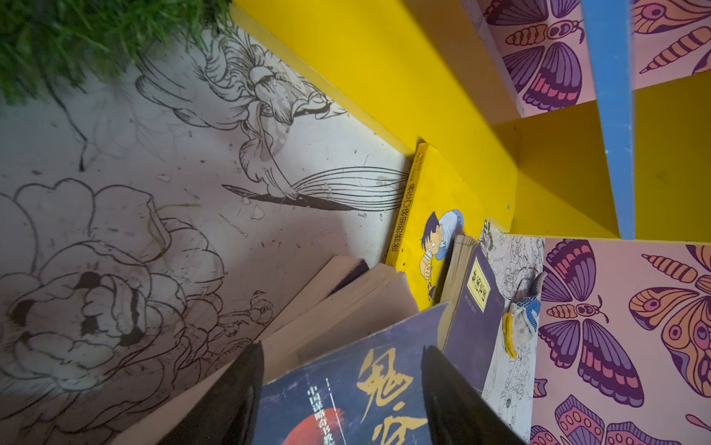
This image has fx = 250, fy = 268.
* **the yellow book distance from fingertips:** 19.3 cm
